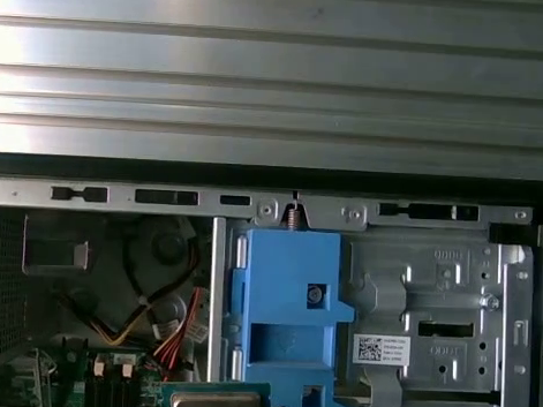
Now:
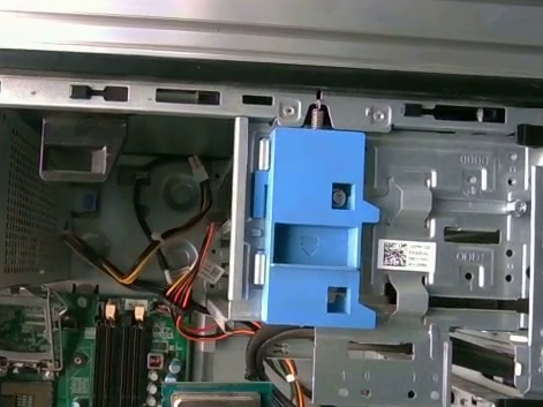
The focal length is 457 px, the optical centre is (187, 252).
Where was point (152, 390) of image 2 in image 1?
out of view
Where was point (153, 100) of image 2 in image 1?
[133, 201]
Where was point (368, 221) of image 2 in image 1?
[343, 321]
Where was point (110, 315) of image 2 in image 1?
[98, 373]
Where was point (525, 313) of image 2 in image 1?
[497, 405]
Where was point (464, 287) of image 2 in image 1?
[438, 380]
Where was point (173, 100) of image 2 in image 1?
[152, 201]
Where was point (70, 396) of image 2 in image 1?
out of view
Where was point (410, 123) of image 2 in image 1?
[386, 222]
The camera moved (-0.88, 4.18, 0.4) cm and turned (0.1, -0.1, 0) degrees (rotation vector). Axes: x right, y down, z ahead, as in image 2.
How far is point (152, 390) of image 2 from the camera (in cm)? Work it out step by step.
Match in image 1: out of view, so can't triangulate
Estimated depth ≈ 32.3 cm
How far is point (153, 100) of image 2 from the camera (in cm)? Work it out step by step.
Match in image 1: (133, 201)
Lens distortion: small
Corrected for the turn = (133, 201) rotated by (-0.1, 0.1, 0) degrees = (134, 202)
Shift in y = 202 - 100 = 102 px
Pixels from centre = 202 - 252 = -50 px
Depth = (focal length · move down - pixels from centre · move ahead) / shift = (457 · 4.18 - (-50) · 0.4) / 102 = (1910.26 - (-20)) / 102 = 1930.26 / 102 = 18.9 cm
